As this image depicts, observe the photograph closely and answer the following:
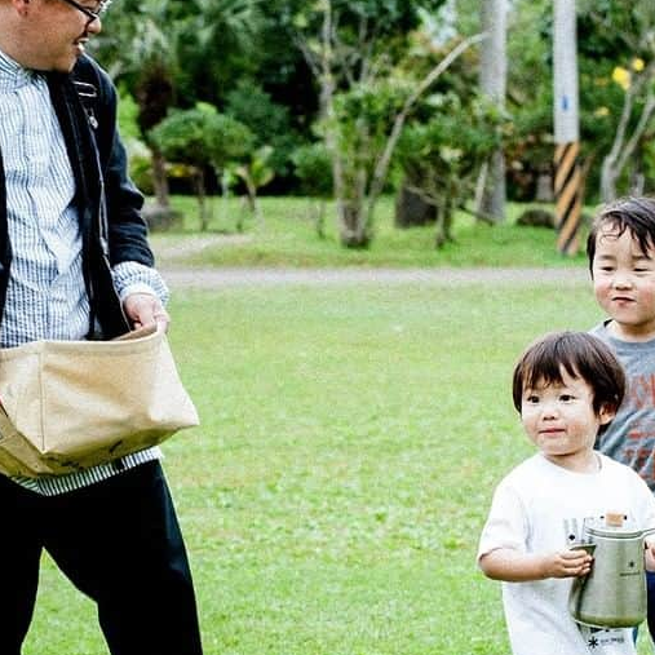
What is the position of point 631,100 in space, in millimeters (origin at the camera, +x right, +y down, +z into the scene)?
(4060, -3041, 28566)

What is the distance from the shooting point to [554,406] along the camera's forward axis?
388cm

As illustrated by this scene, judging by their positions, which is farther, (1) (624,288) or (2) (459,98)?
(2) (459,98)

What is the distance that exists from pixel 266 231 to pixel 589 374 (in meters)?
26.6

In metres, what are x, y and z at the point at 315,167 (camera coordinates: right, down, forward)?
(-0.16, -2.16, 28.63)

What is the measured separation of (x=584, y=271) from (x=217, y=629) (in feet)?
57.8

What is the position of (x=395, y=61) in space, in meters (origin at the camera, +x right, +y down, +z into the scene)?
(0.94, -3.65, 29.26)

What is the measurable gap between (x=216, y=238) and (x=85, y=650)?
76.7 feet

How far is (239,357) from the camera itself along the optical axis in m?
15.7

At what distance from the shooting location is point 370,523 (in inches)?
341

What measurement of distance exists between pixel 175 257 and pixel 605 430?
2228 centimetres

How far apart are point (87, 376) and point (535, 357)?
0.84 meters

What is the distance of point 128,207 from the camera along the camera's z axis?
13.2 feet

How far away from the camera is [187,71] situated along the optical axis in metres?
35.1

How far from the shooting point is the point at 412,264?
25527 millimetres

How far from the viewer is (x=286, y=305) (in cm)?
2035

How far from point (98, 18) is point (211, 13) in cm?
3106

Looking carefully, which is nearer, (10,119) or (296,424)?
(10,119)

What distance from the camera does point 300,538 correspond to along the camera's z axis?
8.38m

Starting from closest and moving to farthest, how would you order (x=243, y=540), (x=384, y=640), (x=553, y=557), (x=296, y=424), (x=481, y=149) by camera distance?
1. (x=553, y=557)
2. (x=384, y=640)
3. (x=243, y=540)
4. (x=296, y=424)
5. (x=481, y=149)

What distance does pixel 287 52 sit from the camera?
3419cm

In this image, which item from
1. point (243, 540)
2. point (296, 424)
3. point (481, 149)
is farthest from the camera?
point (481, 149)

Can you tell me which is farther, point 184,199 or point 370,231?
point 184,199
